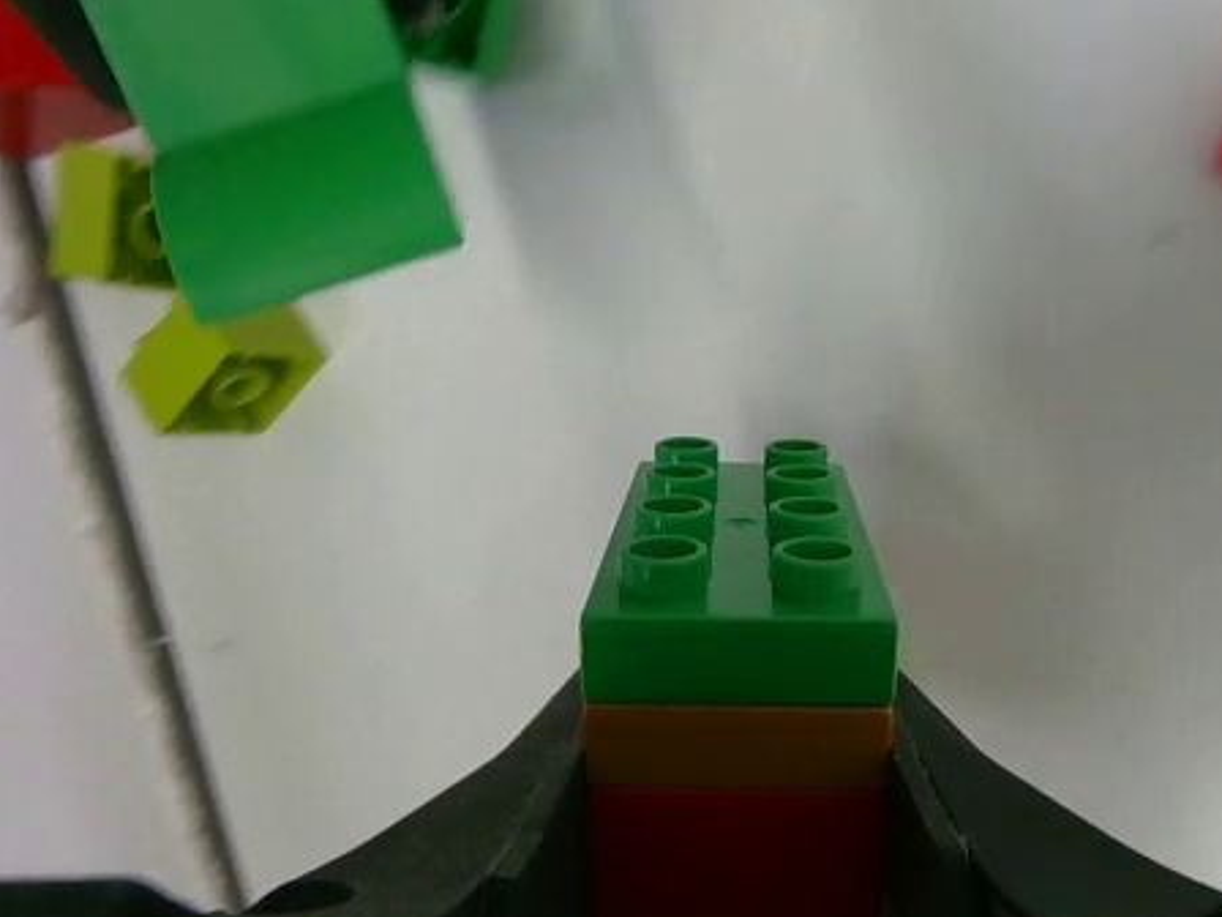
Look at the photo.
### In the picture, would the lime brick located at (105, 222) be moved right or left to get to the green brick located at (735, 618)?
Right

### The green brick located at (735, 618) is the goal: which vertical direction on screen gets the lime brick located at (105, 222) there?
Down

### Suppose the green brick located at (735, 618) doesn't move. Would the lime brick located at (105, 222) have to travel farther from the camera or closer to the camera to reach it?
Closer

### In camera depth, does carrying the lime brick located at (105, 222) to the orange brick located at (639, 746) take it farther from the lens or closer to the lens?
Closer

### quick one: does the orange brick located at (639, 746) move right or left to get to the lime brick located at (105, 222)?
Left

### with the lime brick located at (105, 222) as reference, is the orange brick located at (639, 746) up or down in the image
Down

